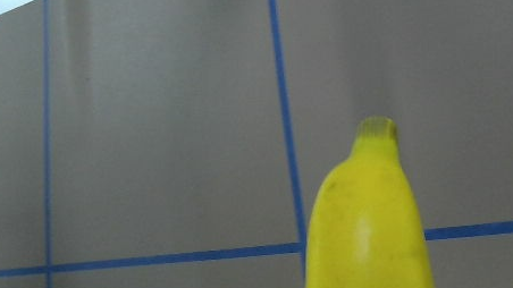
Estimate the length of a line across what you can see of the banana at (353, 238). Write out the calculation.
Physical span ≈ 3.2 cm
Edges: (309, 238), (423, 238)
Apparent span = 423 − 309 = 114 px
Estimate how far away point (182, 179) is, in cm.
57.9
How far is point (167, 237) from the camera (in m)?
0.573
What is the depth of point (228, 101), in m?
0.575
